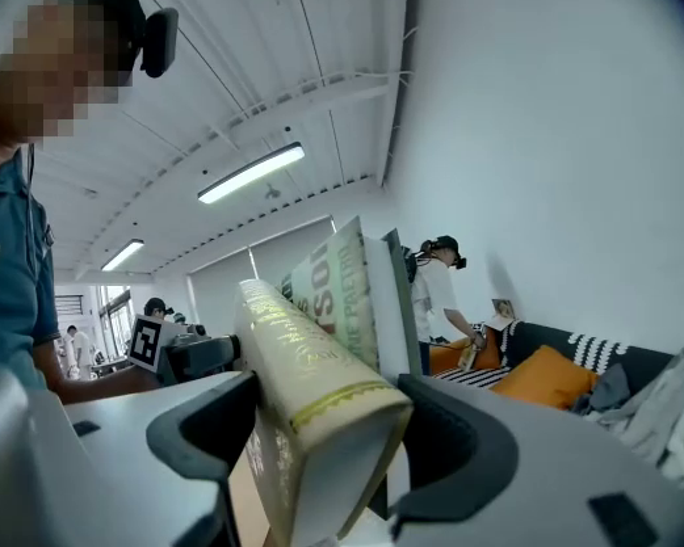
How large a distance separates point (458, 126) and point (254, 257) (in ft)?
11.716

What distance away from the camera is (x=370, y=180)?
3236 mm

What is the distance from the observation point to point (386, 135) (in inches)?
78.00

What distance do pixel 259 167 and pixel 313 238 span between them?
6.244ft

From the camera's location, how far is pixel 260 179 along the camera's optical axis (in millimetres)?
2312

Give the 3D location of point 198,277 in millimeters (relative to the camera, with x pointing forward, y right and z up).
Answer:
(3577, -2999, -67)

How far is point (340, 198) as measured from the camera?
3.289 m

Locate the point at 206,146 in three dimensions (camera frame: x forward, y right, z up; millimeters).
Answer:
(1432, -1236, 1204)

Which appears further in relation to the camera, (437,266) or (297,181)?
(297,181)

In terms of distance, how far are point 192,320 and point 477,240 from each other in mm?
4817

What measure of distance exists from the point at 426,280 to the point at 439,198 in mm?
1125

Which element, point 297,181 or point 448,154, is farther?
point 297,181

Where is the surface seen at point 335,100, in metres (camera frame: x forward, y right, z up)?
(1.341, -0.032, 1.430)

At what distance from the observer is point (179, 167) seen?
1.463 meters

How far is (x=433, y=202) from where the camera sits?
1924 mm

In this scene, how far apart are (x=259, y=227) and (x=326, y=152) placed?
185.4 centimetres

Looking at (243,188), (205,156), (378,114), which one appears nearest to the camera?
(205,156)

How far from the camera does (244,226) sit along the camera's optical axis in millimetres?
3405

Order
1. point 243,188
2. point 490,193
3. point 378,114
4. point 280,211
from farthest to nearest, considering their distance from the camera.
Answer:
point 280,211
point 243,188
point 378,114
point 490,193

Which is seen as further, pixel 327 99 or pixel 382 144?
pixel 382 144

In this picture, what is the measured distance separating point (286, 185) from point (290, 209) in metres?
0.678

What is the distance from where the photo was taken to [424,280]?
110.7 cm

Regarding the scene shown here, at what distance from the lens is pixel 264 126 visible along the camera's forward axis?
138.9cm
